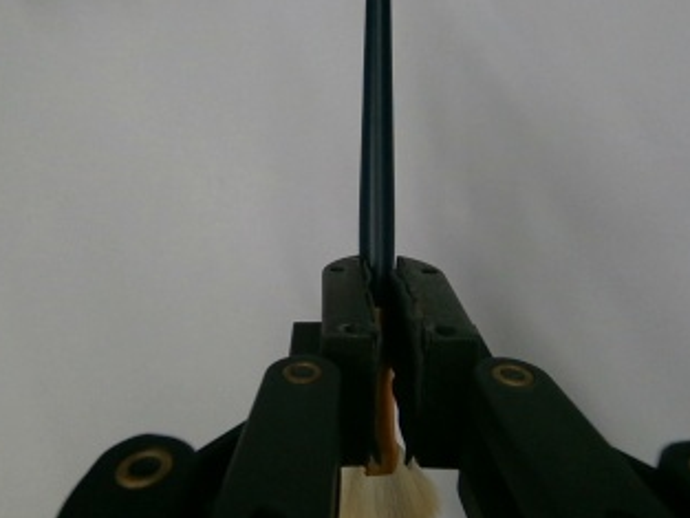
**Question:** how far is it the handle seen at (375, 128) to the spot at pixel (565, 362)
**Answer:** 10.6 cm.

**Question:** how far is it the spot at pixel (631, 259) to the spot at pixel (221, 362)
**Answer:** 14.3 cm.

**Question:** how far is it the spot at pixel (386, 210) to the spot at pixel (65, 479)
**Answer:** 15.2 cm.

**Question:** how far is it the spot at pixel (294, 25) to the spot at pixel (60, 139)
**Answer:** 11.0 cm.

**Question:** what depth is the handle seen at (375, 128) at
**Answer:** 9.5 cm.

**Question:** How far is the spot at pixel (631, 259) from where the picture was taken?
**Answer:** 16.1 cm.

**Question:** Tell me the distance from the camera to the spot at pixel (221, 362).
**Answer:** 16.7 cm.

